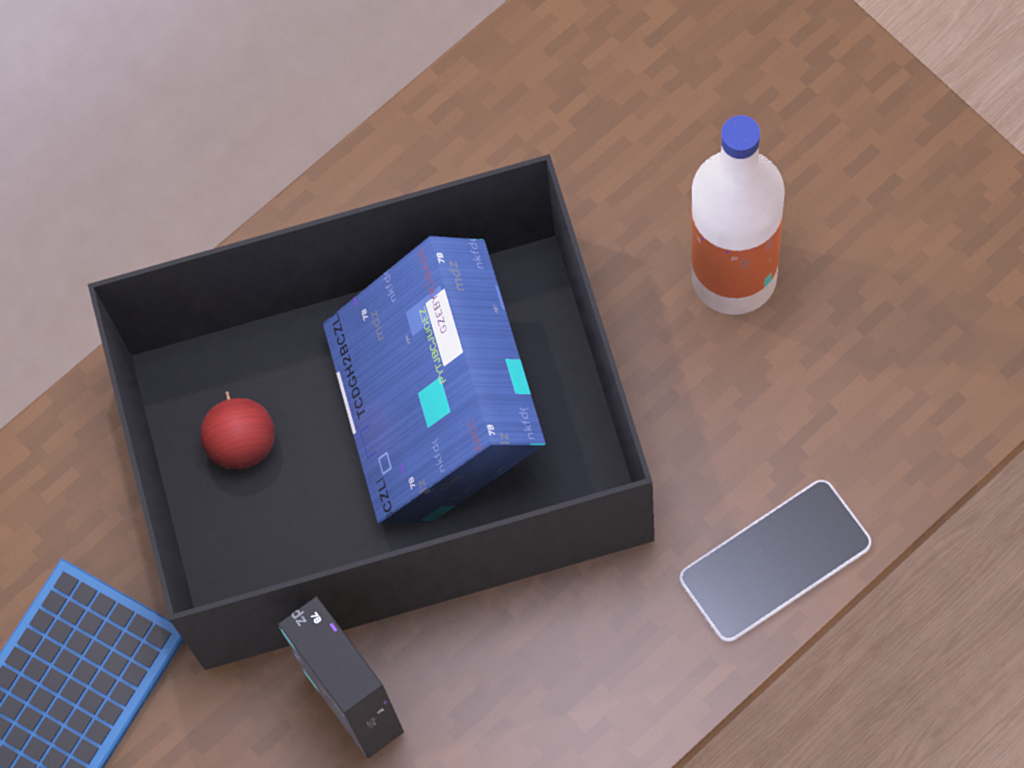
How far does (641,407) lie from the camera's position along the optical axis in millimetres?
2404

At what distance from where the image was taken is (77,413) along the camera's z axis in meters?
2.433

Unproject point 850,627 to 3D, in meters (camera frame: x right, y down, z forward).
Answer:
(0.378, 0.272, 3.072)

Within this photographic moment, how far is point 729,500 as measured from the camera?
7.779ft

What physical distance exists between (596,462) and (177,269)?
0.398 meters

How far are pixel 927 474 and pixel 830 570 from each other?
4.83 inches

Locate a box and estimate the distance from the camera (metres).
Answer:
(432, 381), 2.286 metres

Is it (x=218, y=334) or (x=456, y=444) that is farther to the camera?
(x=218, y=334)

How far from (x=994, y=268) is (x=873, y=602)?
739mm

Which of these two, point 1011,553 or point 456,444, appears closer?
point 456,444

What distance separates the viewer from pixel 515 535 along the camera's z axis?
2.235m

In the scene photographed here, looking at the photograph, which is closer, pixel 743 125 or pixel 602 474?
pixel 743 125

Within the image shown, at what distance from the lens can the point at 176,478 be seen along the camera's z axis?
2404mm

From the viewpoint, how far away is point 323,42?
3026 mm

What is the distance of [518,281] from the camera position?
2.447 meters

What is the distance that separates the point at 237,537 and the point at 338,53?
33.65 inches

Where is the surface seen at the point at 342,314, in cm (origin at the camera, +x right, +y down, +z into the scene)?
(-14.7, -6.0, 238.1)

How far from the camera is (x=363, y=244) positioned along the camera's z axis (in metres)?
2.360
